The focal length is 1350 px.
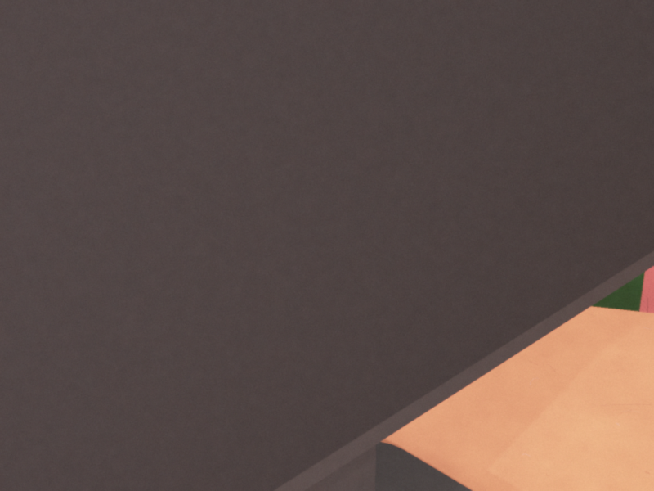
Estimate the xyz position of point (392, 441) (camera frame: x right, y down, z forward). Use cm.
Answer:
(3.7, 11.0, 75.9)

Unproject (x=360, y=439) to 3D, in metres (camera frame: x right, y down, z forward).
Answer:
(0.014, 0.084, 0.588)

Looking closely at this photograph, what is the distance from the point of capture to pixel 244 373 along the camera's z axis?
1.687 feet

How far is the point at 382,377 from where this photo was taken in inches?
22.92

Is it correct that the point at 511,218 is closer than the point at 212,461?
No

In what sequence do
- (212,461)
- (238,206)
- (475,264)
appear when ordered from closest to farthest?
(238,206) < (212,461) < (475,264)

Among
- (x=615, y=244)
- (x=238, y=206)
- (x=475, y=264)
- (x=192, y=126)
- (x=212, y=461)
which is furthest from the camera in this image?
(x=615, y=244)

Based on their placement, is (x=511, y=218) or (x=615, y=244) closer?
(x=511, y=218)

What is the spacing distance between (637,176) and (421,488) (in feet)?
0.64

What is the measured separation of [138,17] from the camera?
1.364 ft

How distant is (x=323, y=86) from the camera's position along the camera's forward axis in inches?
19.21

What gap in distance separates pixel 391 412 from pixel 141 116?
22.0cm

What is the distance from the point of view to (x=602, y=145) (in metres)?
0.65

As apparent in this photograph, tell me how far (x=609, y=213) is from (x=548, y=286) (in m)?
0.05

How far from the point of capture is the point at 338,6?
479 millimetres

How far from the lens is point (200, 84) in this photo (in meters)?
0.44

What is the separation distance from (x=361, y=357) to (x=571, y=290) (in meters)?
0.15

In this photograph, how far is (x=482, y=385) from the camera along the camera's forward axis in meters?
0.81

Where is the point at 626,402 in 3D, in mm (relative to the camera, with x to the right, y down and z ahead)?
(175, 91, 791)

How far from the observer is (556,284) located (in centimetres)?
66.3

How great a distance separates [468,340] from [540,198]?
73mm

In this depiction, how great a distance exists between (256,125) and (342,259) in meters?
0.08

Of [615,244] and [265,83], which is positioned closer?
[265,83]
